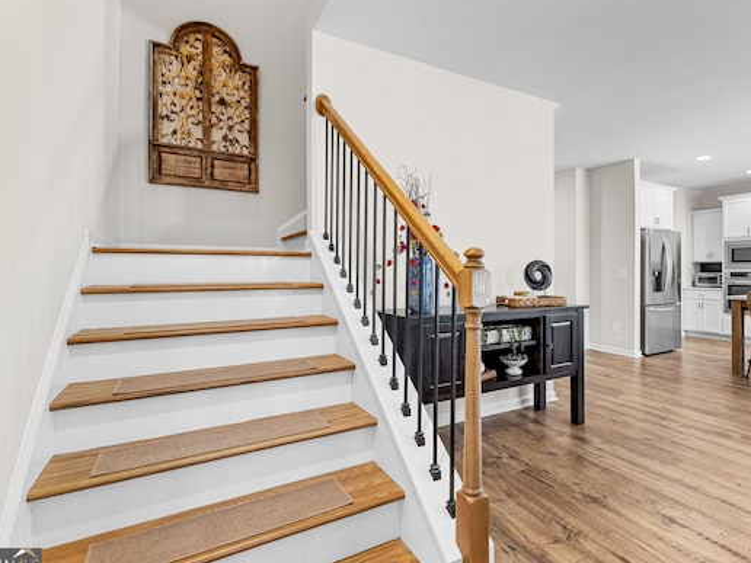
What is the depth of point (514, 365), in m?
2.980
